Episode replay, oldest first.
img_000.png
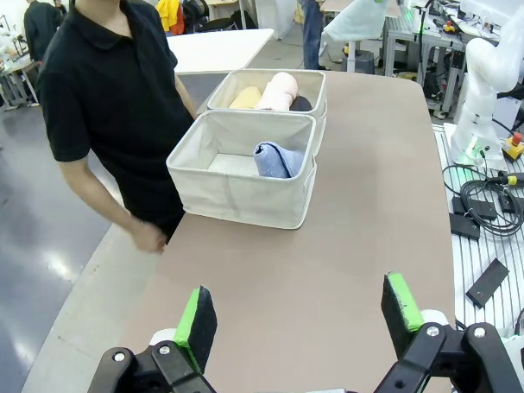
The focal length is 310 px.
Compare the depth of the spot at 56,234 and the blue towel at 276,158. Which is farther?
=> The spot at 56,234, it's more distant.
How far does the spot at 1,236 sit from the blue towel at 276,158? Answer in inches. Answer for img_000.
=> I'd say 104.6 inches.
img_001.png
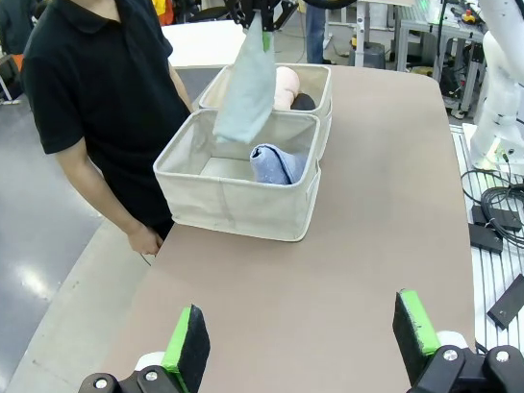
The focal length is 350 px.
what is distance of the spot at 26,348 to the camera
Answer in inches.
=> Approximately 54.9 inches.
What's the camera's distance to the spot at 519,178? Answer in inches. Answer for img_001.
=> Looks like 34.3 inches.
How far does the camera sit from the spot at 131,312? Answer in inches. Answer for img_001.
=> I'd say 22.3 inches.
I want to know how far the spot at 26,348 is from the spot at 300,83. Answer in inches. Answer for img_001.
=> Around 70.4 inches.
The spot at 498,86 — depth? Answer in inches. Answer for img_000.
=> It's roughly 27.8 inches from the lens.
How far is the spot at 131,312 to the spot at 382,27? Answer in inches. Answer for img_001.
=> It comes to 164.5 inches.
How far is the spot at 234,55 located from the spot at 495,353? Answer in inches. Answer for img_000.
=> Just about 58.8 inches.
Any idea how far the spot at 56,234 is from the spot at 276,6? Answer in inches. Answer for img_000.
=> It's about 143.3 inches.
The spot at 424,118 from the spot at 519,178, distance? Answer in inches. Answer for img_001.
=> approx 15.0 inches
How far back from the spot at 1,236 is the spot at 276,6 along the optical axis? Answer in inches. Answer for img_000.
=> The spot at 276,6 is farther by 63.9 inches.
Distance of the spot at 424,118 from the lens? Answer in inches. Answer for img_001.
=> It's roughly 34.8 inches from the lens.
